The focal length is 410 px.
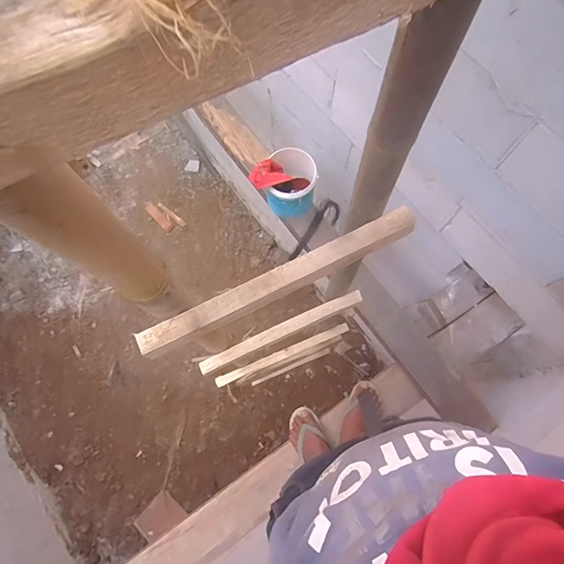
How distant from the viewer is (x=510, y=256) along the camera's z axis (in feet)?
4.045

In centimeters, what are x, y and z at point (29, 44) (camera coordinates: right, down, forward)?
(-9.4, -8.8, 15.2)

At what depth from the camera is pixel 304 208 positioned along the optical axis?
1.480 meters

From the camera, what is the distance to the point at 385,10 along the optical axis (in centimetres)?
20.6

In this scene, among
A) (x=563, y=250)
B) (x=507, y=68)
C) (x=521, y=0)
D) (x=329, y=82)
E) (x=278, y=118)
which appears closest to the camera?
(x=521, y=0)

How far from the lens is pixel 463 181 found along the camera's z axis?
1212mm

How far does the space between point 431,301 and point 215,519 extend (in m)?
1.095

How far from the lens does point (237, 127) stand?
1.672 m

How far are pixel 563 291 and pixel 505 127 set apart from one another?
48.5cm

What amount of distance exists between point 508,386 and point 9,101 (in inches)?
74.15

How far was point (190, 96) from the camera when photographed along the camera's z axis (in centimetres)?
19.6

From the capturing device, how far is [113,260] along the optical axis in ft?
1.297

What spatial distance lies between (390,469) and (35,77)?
1.179ft

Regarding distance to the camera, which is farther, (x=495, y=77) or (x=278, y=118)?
(x=278, y=118)

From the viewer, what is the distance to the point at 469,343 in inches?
58.02

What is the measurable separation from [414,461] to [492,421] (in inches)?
45.41

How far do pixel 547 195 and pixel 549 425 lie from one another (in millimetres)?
630

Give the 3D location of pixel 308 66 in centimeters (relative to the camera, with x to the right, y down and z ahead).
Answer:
(9.7, -78.8, 149.1)

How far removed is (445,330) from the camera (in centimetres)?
149.6

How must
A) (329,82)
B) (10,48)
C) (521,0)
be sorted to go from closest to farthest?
(10,48) < (521,0) < (329,82)

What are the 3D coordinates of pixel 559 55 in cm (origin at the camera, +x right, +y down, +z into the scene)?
(52.5, -42.9, 77.2)

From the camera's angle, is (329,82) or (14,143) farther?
(329,82)

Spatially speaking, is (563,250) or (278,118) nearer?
(563,250)
